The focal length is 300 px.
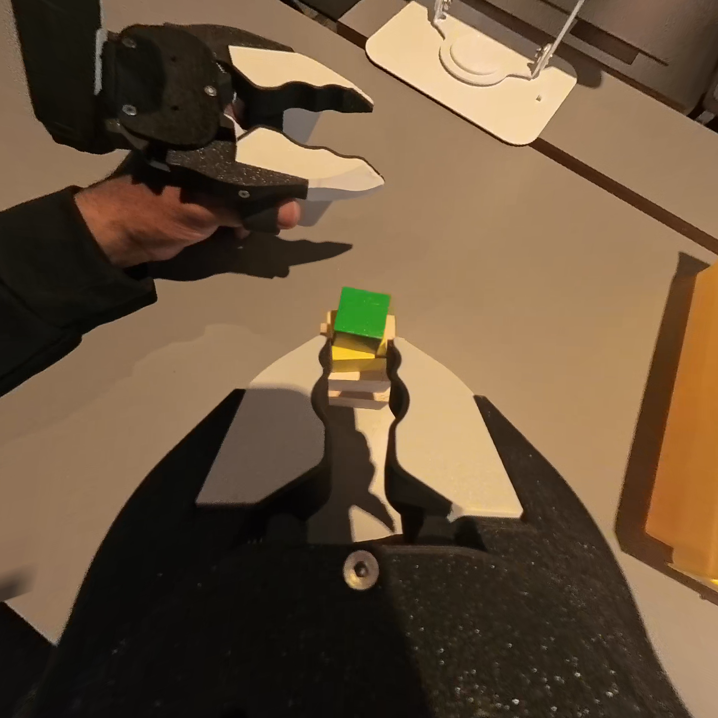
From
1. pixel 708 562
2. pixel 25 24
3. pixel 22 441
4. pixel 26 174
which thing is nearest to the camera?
pixel 25 24

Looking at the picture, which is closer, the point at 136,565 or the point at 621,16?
the point at 136,565

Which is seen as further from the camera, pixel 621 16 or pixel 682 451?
pixel 621 16

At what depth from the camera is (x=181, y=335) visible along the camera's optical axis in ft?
0.81

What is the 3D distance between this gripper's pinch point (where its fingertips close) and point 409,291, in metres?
0.15

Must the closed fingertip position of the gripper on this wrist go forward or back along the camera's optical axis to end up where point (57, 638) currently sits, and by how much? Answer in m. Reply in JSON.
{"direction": "forward", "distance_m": 0.046}

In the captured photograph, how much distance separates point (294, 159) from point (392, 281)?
0.428ft

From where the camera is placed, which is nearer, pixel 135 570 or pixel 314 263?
pixel 135 570

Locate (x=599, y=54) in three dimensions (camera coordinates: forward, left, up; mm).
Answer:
(1107, -883, 1118)

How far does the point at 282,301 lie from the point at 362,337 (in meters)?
0.16

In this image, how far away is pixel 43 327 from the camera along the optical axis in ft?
0.67

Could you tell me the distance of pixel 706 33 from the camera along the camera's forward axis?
1.19m

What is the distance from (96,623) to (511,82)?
0.53 m

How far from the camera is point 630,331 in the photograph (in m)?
0.28

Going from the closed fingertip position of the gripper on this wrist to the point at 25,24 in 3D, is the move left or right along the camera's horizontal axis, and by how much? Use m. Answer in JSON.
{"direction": "left", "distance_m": 0.127}

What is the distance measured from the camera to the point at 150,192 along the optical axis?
0.599ft

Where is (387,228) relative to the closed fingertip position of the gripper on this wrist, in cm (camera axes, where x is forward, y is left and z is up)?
(14.9, -2.8, 11.6)

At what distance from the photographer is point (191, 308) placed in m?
0.25

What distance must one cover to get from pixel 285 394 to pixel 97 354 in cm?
23.6

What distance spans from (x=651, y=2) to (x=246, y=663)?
7.302 feet

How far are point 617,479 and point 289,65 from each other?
1.256ft

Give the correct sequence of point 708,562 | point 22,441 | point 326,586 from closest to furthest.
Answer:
point 326,586
point 708,562
point 22,441

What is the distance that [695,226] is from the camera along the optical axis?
32.6cm

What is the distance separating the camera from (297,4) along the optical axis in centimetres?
37.3

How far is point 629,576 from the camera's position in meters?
0.23

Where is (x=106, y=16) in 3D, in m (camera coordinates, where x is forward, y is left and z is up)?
(0.332, 0.279, 0.378)

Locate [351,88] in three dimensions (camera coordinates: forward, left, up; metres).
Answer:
(0.197, 0.005, 0.176)
